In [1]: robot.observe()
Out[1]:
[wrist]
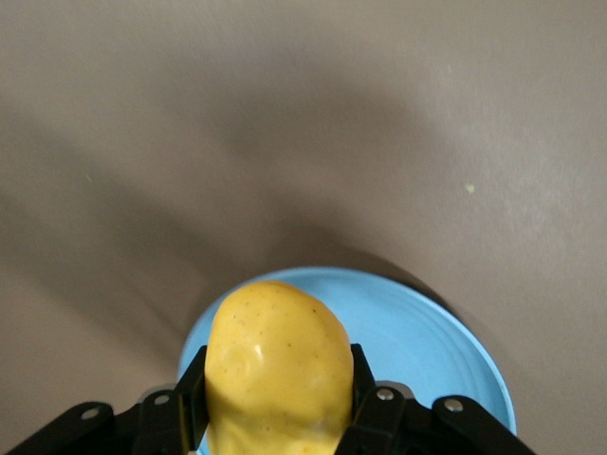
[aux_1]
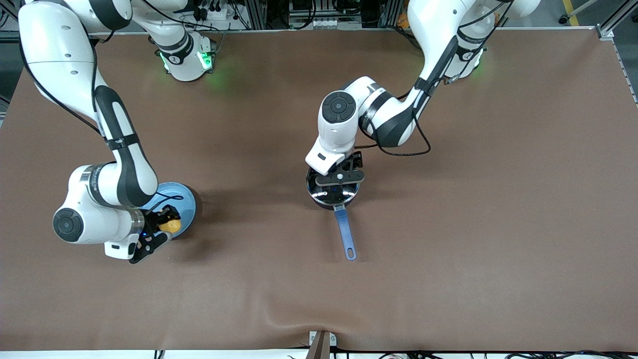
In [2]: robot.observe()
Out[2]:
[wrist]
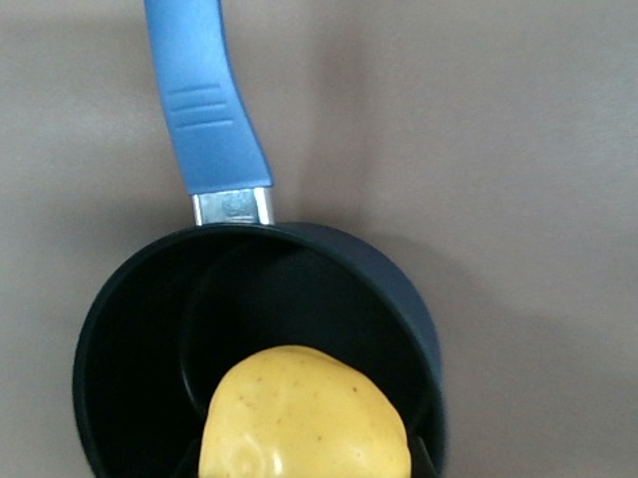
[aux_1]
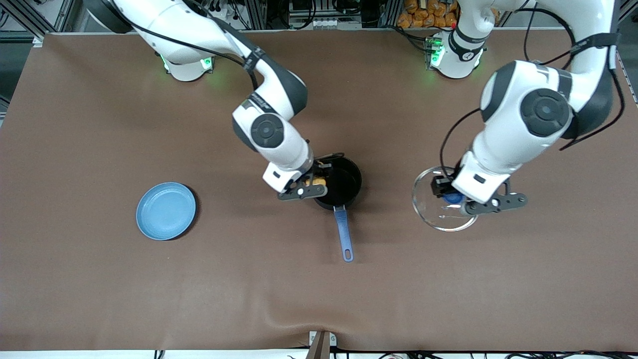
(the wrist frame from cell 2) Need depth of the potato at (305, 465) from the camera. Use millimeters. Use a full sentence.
Seen from the camera, the potato at (305, 465) lies at a depth of 118 mm.
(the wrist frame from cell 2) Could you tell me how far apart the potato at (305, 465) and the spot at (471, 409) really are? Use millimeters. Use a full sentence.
A straight line from the potato at (305, 465) to the spot at (471, 409) would be 187 mm long.
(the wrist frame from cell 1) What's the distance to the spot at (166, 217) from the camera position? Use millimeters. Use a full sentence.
The z-distance from the camera to the spot at (166, 217) is 238 mm.
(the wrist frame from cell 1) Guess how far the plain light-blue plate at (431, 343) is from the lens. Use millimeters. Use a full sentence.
The camera sees the plain light-blue plate at (431, 343) at a depth of 211 mm.
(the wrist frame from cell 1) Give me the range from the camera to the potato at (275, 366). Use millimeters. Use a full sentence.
The distance between the lens and the potato at (275, 366) is 125 mm.
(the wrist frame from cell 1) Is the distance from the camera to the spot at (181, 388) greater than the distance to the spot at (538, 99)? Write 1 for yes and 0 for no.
0
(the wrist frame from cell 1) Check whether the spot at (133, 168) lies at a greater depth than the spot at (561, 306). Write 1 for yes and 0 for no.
1
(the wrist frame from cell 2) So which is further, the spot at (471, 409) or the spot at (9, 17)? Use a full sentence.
Comparing the spot at (471, 409) with the spot at (9, 17), the object at greater depth is the spot at (9, 17).
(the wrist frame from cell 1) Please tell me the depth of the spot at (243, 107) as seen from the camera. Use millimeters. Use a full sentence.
From where the picture was taken, the spot at (243, 107) is about 211 mm away.
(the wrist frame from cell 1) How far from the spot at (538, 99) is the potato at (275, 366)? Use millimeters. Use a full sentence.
The straight-line distance between the potato at (275, 366) and the spot at (538, 99) is 174 mm.
